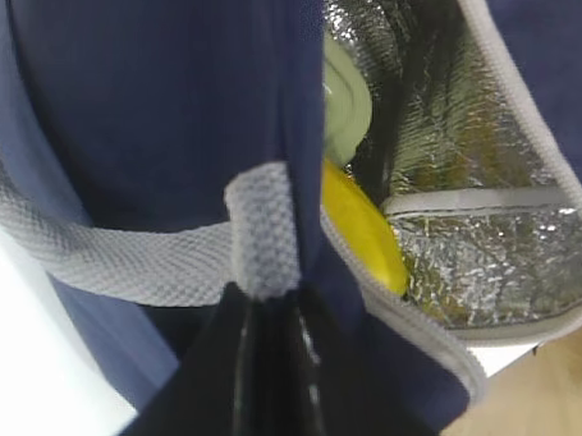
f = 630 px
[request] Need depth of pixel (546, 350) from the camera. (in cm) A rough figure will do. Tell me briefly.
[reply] The z-distance from the camera to pixel (546, 350) is 137 cm.
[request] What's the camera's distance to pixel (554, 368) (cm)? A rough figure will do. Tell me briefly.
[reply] In this image, the depth of pixel (554, 368) is roughly 137 cm.
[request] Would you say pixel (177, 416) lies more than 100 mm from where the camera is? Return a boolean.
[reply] false
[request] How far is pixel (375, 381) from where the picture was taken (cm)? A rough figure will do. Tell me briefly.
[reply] Pixel (375, 381) is at a depth of 9 cm.
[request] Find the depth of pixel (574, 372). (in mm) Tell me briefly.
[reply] Pixel (574, 372) is at a depth of 1393 mm.
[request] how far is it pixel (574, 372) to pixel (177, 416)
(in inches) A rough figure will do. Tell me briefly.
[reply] The distance separating pixel (574, 372) and pixel (177, 416) is roughly 58 in.
